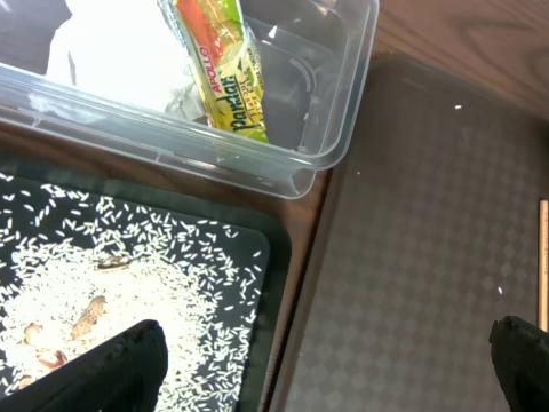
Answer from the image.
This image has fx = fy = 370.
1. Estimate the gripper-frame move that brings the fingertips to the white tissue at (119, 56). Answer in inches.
6.0 inches to the left / 2.0 inches up / 8.7 inches forward
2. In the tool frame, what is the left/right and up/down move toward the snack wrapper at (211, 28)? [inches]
3.2 inches to the left / 2.8 inches up
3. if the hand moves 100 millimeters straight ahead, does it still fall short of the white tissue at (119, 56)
yes
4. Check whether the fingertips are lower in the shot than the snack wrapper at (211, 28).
yes
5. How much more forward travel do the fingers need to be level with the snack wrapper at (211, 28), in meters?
0.216 meters
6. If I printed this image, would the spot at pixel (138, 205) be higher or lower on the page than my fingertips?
higher
